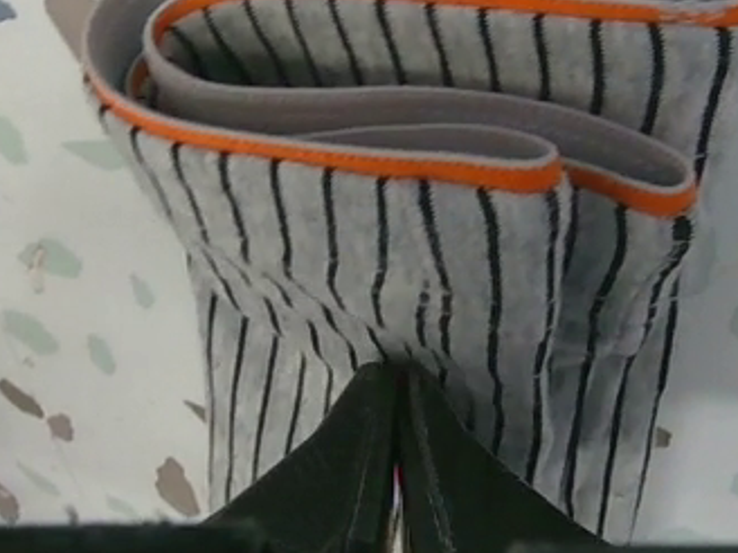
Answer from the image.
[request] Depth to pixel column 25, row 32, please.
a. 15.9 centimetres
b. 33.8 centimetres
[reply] a.
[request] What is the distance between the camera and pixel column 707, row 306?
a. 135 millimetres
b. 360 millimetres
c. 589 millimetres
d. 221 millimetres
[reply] a.
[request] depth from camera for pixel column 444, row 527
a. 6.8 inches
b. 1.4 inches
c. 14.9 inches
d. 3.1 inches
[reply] d.
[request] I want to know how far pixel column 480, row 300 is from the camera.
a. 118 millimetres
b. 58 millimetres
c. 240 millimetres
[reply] a.
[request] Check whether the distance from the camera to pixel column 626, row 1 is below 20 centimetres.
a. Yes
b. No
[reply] a.
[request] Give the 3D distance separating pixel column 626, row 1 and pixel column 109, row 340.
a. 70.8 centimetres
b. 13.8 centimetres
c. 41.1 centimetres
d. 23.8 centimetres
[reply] b.
